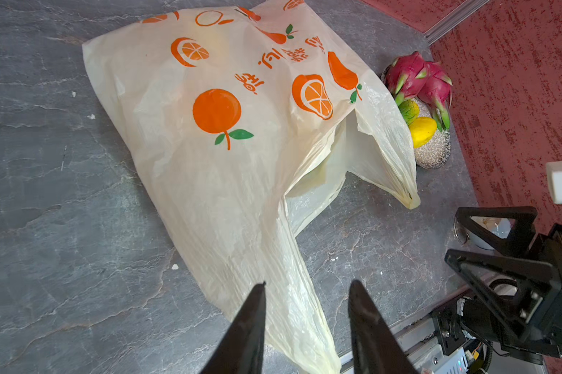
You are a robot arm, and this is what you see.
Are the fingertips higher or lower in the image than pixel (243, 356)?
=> higher
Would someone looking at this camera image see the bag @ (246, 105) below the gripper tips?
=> no
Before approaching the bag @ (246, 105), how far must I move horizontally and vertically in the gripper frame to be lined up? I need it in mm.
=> left 57 mm, up 24 mm
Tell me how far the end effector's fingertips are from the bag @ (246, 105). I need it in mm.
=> approx 173 mm
